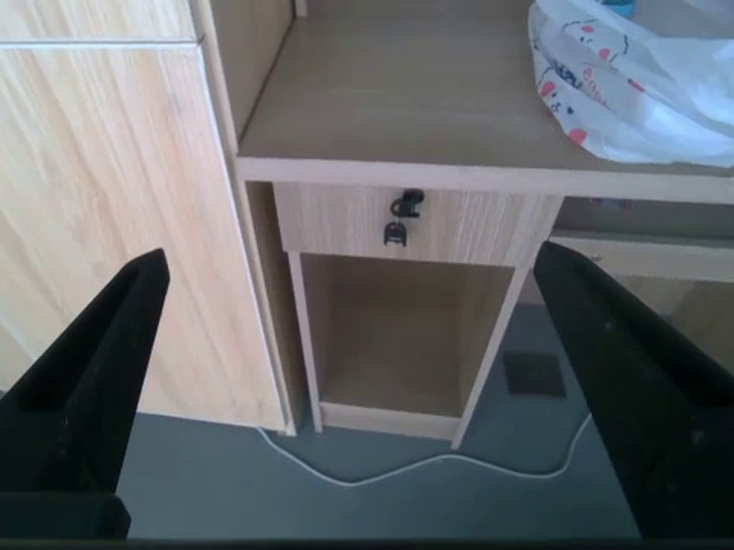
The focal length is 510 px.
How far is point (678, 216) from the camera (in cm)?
52.8
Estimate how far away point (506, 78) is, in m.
0.545
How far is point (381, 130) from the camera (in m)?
0.503
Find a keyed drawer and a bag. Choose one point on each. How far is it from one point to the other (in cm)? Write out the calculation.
Keyed drawer: at (480, 228), depth ≈ 52.9 cm
Bag: at (664, 84), depth ≈ 38.4 cm
Offset in the image plane ≈ 12.8 cm
Depth offset = 52.9 - 38.4 = 14.5 cm
Total distance = sqrt(offset in the image plane^2 + depth offset^2) = sqrt(12.8^2 + 14.5^2) = 19.3 cm
